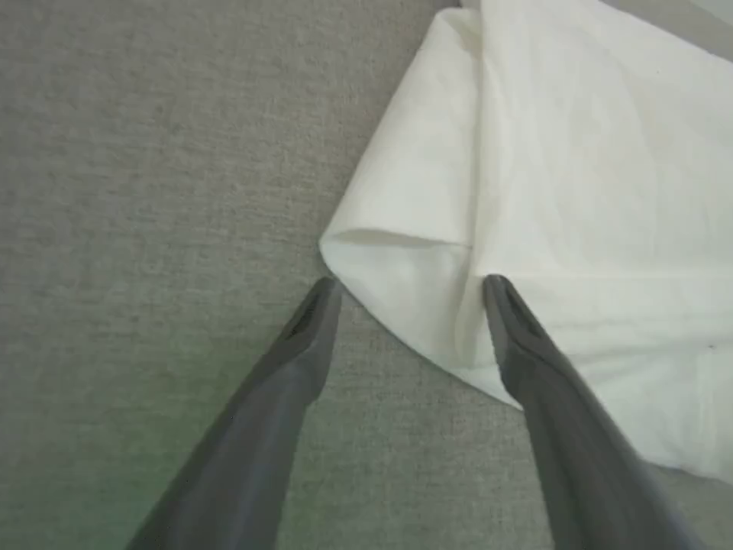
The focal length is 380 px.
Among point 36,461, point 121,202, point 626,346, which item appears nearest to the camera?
point 36,461

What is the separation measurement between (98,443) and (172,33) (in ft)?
0.420

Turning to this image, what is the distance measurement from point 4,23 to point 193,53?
55 mm

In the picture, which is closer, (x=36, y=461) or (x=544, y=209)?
(x=36, y=461)

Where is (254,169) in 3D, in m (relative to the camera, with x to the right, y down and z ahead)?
(-0.036, -0.034, 0.124)

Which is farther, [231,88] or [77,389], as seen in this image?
[231,88]

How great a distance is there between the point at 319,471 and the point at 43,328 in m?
0.079

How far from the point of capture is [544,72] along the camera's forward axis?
6.63 inches

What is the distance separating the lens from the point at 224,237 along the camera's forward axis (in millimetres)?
115

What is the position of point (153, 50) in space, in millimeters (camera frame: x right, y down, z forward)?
(-70, -74, 125)

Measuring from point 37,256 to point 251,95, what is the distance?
3.12 inches

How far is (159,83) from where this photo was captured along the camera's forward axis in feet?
0.403

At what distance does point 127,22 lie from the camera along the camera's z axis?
12.5 cm

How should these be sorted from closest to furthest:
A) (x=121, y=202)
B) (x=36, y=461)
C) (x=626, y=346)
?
(x=36, y=461) → (x=121, y=202) → (x=626, y=346)

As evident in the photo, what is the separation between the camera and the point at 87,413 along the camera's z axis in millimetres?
95

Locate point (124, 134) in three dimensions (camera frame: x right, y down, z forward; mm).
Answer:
(-73, -43, 116)

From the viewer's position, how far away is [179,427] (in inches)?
3.85

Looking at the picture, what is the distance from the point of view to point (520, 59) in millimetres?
164

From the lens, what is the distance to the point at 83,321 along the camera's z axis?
3.92 inches

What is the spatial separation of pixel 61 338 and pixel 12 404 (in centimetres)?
1.7

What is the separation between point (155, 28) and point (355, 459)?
15.4cm

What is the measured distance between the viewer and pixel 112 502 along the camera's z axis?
0.091 meters

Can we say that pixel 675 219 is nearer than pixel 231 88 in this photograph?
No
